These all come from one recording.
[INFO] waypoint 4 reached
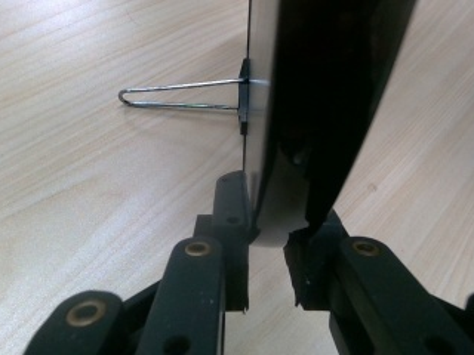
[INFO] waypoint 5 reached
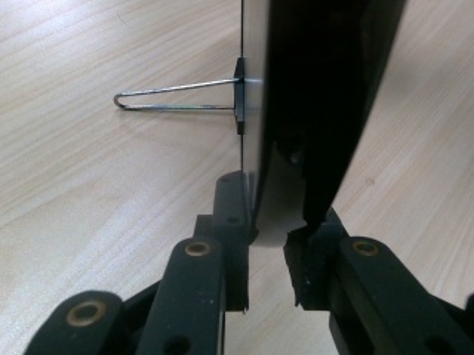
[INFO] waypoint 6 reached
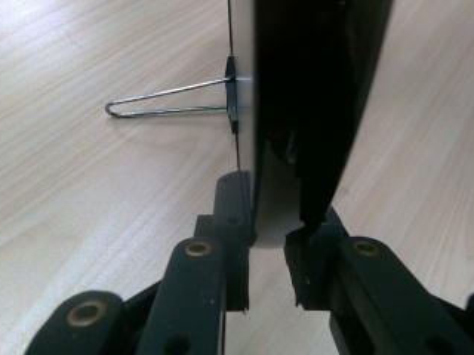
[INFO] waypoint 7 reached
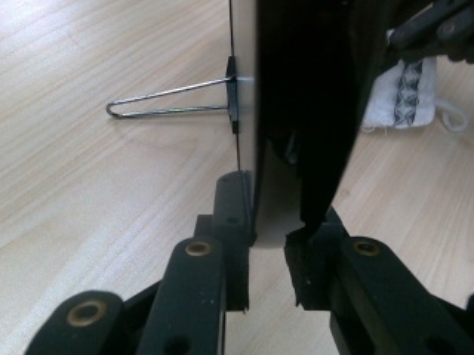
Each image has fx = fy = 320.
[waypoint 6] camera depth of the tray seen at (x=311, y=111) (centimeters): 4.7
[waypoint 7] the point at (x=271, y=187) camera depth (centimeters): 6.0
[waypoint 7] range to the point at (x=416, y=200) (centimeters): 20.0
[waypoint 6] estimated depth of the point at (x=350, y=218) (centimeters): 18.7
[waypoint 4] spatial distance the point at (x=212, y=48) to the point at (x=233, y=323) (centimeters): 17.5
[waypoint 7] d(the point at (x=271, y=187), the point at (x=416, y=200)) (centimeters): 17.6
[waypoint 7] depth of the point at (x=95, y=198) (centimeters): 16.4
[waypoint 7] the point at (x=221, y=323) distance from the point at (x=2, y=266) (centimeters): 13.7
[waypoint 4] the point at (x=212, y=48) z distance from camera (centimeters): 22.2
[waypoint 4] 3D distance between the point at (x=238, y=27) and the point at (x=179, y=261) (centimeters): 21.2
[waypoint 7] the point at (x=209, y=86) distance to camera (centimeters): 20.8
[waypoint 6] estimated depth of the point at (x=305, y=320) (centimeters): 15.8
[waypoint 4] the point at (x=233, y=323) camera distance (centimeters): 15.2
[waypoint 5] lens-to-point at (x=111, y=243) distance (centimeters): 15.6
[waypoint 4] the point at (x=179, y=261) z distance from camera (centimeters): 6.8
